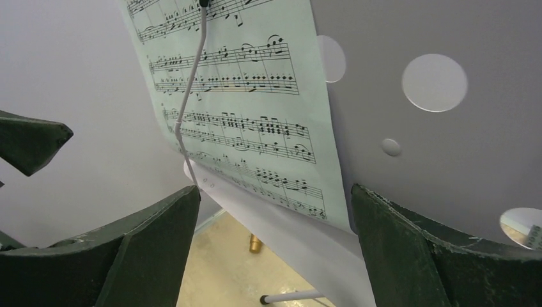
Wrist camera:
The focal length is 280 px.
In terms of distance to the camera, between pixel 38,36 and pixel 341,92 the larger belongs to pixel 38,36.
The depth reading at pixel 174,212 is 0.111 m.
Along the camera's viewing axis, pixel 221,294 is 0.649 m out.
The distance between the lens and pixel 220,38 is 0.149 m.
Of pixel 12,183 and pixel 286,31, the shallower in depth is pixel 286,31.
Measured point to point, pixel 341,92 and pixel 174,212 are 0.081 m apart.
